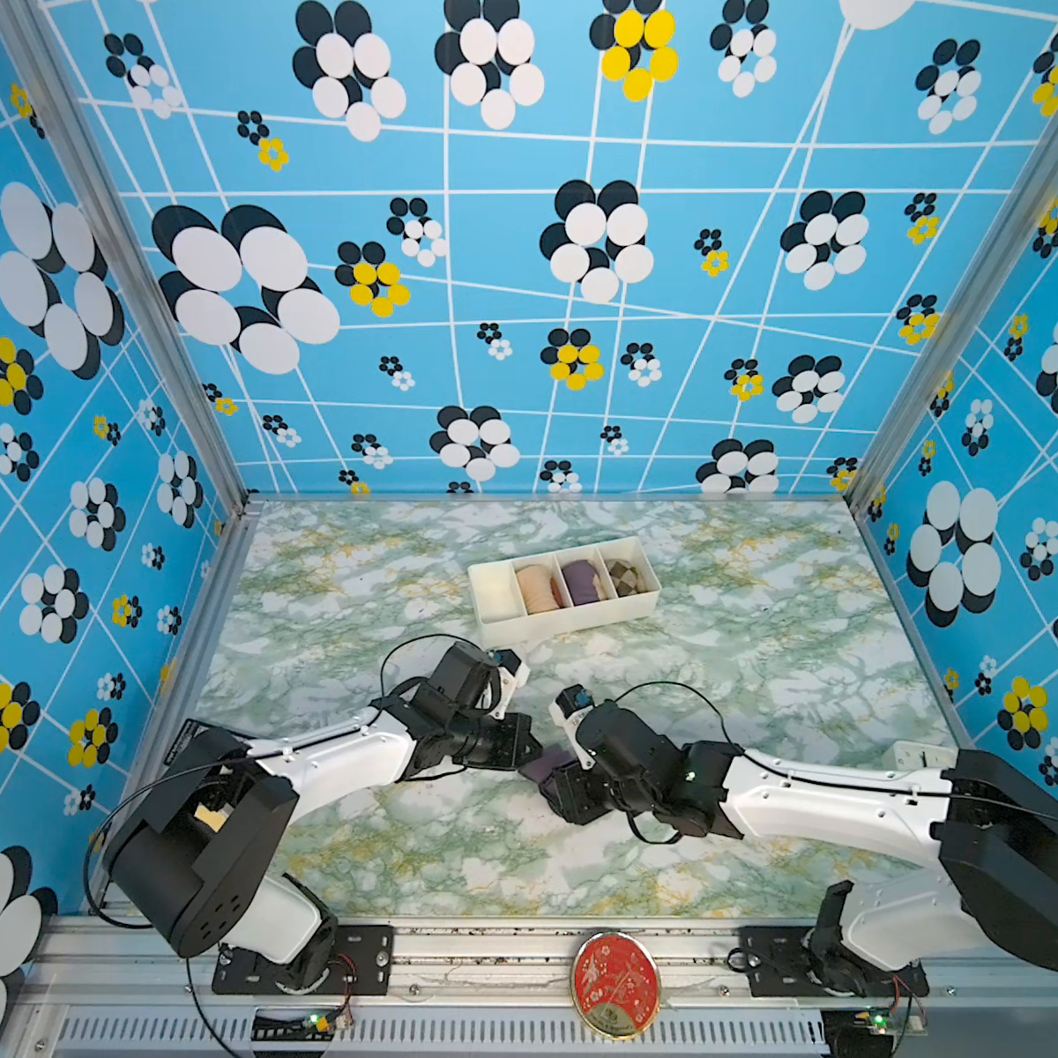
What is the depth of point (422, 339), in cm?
101.8
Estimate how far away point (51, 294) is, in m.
0.772
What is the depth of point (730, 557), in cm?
112.9
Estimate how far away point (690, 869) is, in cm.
81.9
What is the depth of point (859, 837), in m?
0.506
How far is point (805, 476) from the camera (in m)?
1.223
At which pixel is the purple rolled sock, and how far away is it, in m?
(579, 576), 1.048 m
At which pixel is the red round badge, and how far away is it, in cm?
(616, 980), 70.7 cm
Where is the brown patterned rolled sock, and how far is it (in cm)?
(626, 581), 103.9 cm
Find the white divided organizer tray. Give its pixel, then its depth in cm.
(523, 595), 100.4 cm
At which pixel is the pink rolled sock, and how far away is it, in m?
(541, 593), 1.017 m
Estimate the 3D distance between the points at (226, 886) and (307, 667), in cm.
58.0
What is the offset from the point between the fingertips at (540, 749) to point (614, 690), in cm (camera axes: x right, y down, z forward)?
11.6, -5.5, 11.2
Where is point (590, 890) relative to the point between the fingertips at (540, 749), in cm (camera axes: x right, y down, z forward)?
5.8, 15.6, -5.8
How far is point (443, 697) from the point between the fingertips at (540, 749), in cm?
22.0
